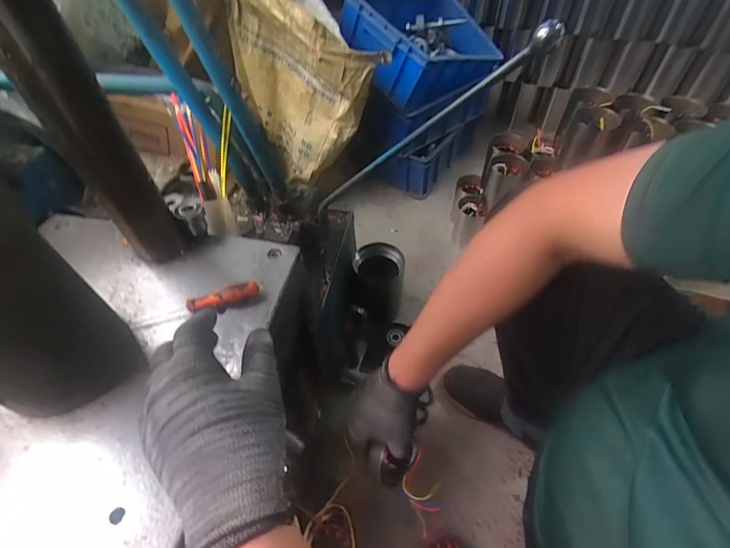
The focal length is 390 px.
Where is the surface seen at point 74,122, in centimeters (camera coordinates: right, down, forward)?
(-28.0, -14.5, 40.2)

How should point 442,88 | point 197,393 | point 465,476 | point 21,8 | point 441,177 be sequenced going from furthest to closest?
point 441,177 → point 442,88 → point 465,476 → point 21,8 → point 197,393

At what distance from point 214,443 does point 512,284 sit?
32.5 centimetres

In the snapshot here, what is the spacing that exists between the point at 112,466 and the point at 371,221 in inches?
38.26

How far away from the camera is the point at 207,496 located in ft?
0.725

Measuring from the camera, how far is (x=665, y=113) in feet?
2.830

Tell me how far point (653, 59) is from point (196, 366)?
1.766 meters

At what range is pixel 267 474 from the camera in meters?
0.232

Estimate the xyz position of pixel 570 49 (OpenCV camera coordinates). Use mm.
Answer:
(718, -774, 1404)

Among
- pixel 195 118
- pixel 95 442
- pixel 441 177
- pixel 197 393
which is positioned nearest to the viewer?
pixel 197 393

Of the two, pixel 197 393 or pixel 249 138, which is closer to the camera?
pixel 197 393

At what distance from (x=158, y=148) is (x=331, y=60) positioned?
1.543ft

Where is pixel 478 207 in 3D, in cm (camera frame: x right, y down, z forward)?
(31.9, -18.4, 110.8)

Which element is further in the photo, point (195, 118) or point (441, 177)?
point (441, 177)

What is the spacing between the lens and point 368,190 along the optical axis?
1.292 m

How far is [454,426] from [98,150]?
75.6cm

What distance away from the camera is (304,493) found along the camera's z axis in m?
0.708

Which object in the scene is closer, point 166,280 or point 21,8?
point 21,8

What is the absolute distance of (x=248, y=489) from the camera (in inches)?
8.74

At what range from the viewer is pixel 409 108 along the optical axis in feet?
3.572

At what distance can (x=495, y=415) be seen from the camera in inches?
32.26

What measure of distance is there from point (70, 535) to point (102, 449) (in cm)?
7.2

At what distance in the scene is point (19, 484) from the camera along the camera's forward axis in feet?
1.193
